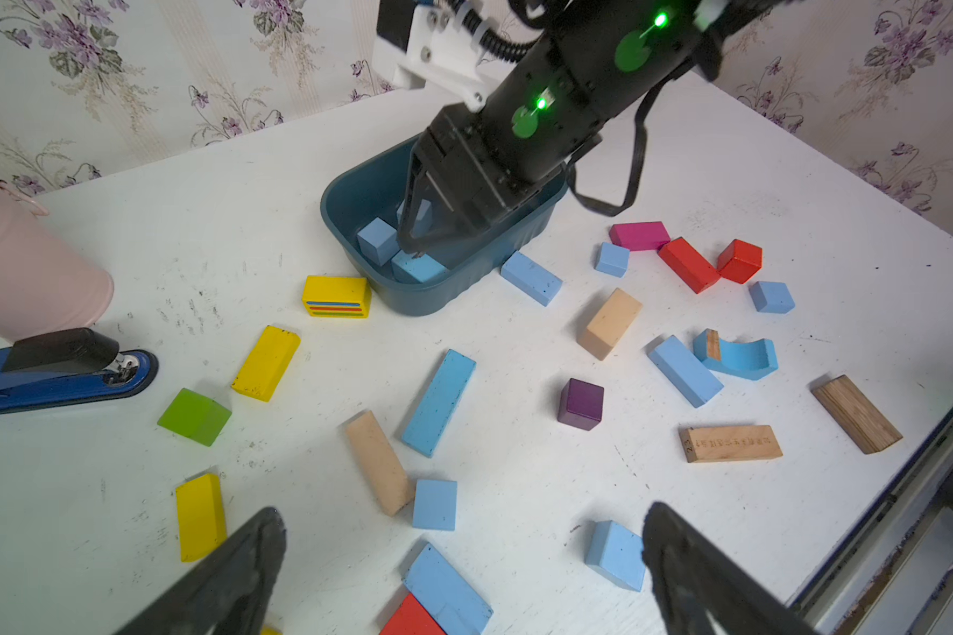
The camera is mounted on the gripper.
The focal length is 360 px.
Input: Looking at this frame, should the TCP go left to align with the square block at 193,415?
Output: yes
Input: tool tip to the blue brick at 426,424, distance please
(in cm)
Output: The gap is 21.1 centimeters.
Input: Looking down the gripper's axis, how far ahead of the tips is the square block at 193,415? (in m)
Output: Around 0.157 meters to go.
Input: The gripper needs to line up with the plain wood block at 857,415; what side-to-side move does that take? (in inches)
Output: From here, 13.6 inches right.
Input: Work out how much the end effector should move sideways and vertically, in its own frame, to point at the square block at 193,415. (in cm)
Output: Shift 21.1 centimeters left and 10.3 centimeters down.
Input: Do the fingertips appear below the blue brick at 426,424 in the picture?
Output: Yes.
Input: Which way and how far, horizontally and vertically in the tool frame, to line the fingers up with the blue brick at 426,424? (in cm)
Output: Go 3.2 centimeters left and 12.2 centimeters down.
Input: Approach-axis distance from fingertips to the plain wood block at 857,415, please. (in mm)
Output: 186 millimeters more.
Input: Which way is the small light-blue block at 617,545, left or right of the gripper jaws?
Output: Right, no doubt.
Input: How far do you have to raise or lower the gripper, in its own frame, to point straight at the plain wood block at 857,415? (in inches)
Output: You'd move 5.1 inches down.
